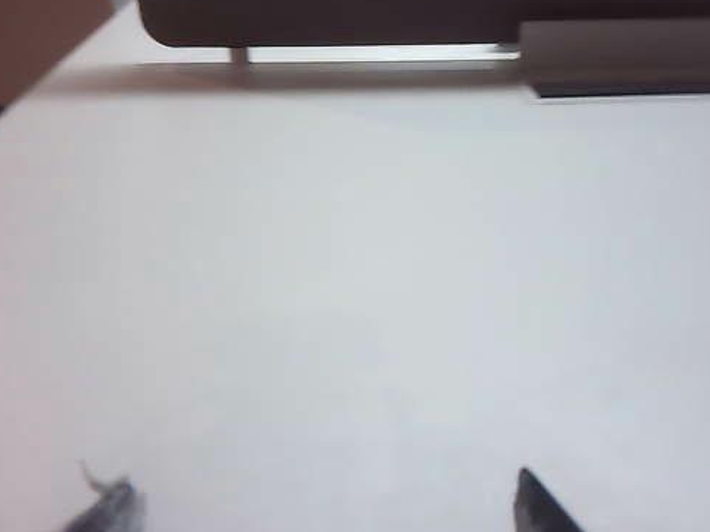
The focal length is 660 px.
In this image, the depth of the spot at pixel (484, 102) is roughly 66.1 centimeters.
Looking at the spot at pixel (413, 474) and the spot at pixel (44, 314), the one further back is the spot at pixel (44, 314).
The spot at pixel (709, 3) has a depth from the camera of 73.1 centimeters.
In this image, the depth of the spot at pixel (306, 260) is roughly 42.1 centimeters.
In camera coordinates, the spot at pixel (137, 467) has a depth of 29.0 centimeters.
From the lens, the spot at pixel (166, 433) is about 30.5 centimeters away.
